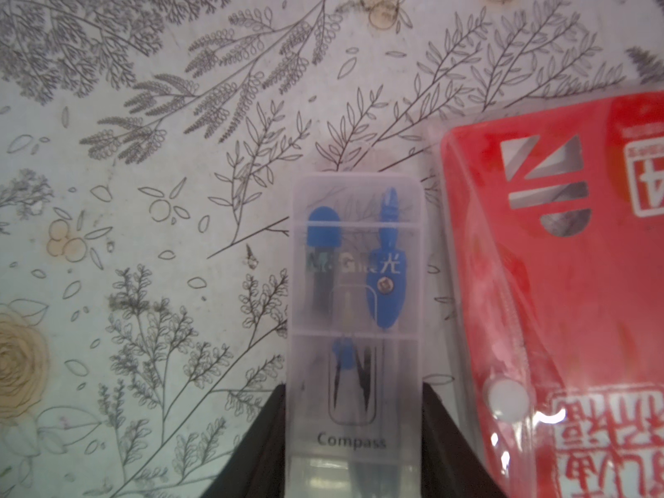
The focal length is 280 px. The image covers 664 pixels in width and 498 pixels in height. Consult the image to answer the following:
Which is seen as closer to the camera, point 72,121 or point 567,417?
point 567,417

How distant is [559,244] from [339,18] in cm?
10.6

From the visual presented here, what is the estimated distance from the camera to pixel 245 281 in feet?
0.348

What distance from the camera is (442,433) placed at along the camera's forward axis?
70 mm

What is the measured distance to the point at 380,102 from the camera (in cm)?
9.8

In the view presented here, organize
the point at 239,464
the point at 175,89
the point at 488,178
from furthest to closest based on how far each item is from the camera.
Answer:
the point at 175,89 → the point at 488,178 → the point at 239,464

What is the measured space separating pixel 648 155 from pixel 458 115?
6.0 centimetres

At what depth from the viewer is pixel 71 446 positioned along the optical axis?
11.6 centimetres

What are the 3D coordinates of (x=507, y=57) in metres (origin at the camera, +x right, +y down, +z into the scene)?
(0.062, -0.063, 0.092)

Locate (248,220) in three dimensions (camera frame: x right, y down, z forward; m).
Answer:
(-0.030, -0.010, 0.106)

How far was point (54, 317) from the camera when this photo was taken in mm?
117

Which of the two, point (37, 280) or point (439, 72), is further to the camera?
point (37, 280)

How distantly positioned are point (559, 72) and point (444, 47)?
41mm

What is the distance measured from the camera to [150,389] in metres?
0.112

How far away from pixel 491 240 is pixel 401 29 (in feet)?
0.254

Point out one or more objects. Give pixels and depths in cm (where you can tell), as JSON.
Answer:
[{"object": "red pouch", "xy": [584, 281], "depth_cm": 8.2}, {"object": "clear compass case", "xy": [355, 301]}]

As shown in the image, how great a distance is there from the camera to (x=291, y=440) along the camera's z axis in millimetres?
84

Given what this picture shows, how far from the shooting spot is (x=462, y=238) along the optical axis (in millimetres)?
90
